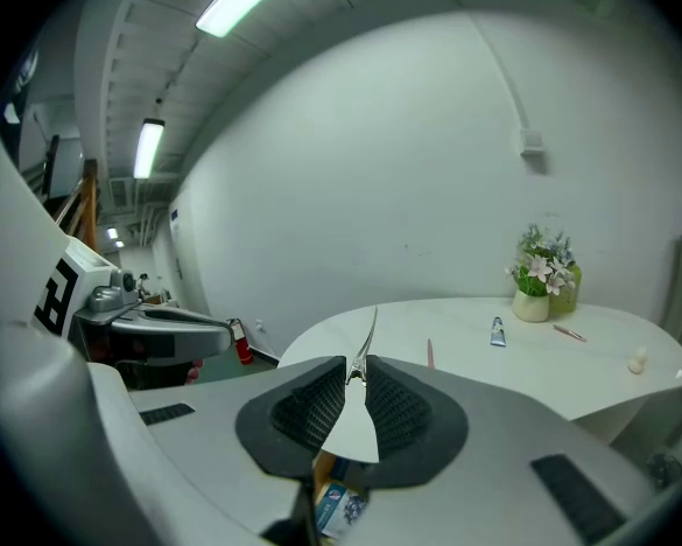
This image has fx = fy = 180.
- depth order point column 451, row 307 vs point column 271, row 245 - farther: point column 271, row 245
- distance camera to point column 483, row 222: 52.2cm
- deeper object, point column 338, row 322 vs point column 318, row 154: point column 318, row 154
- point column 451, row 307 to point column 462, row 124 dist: 71.2cm
